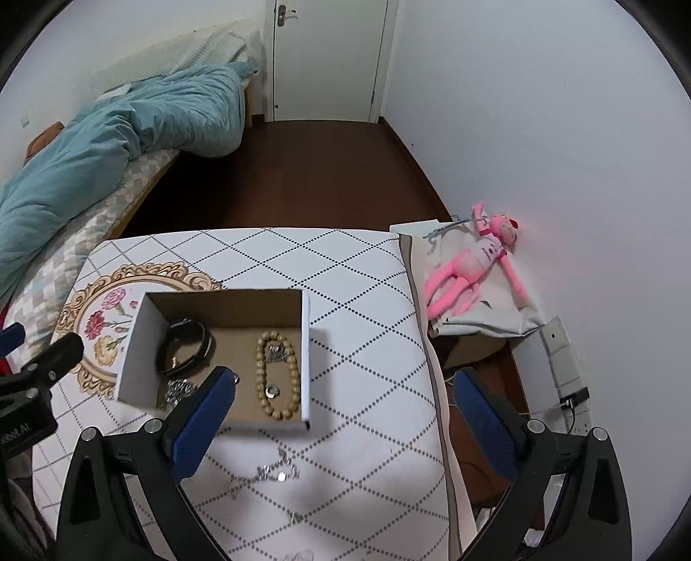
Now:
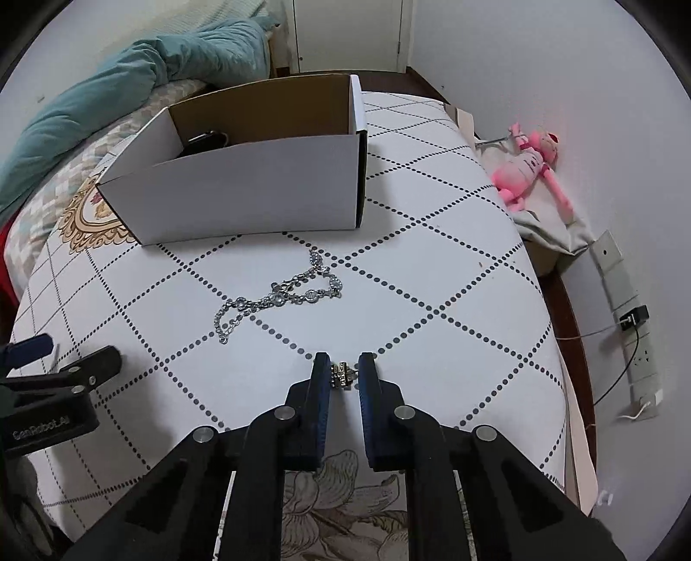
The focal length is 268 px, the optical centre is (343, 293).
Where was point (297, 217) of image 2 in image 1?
[268, 428]
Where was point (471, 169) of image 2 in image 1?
[405, 352]
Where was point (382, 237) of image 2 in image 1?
[325, 436]
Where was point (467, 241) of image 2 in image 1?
[385, 431]
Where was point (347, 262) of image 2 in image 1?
[301, 455]
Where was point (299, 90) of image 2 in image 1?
[259, 299]
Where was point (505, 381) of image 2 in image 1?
[397, 518]
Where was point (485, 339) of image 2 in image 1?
[386, 497]
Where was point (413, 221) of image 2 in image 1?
[348, 420]
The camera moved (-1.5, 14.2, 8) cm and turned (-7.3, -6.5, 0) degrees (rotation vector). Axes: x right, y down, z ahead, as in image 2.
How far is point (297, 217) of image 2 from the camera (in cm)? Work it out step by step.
In image 1: (268, 428)
Lens distortion: too large to triangulate
Estimated depth: about 15.7 cm
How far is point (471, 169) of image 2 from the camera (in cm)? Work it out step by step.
In image 1: (405, 352)
Lens distortion: too large to triangulate
Estimated depth: about 20.4 cm
